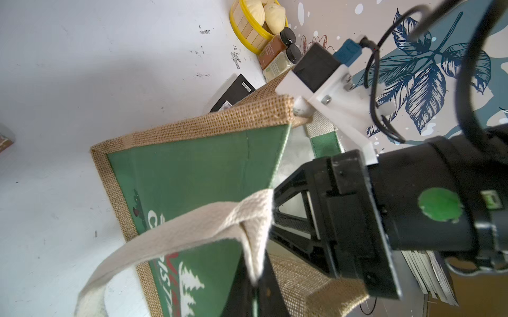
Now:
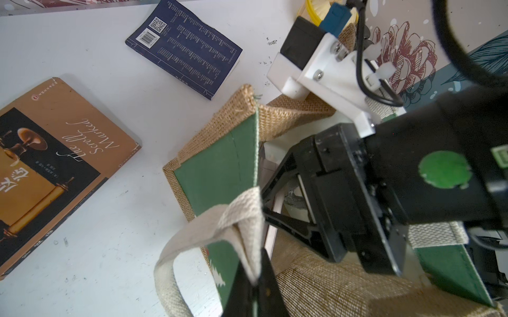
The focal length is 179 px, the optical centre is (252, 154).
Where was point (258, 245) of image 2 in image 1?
moved
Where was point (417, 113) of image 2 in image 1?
moved
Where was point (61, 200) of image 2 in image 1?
out of view
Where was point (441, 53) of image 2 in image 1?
hidden
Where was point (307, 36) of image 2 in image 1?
moved
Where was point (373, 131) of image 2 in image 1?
moved
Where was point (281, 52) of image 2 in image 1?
moved
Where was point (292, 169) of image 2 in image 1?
moved
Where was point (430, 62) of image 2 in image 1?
hidden
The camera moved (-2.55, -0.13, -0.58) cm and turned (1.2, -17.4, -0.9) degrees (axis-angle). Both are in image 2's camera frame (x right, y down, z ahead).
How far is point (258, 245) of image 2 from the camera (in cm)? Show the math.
In image 1: it moved, so can't triangulate
Depth ~ 7.0 cm
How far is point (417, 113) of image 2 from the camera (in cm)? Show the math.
In image 1: it moved, so can't triangulate
Depth ~ 9.1 cm
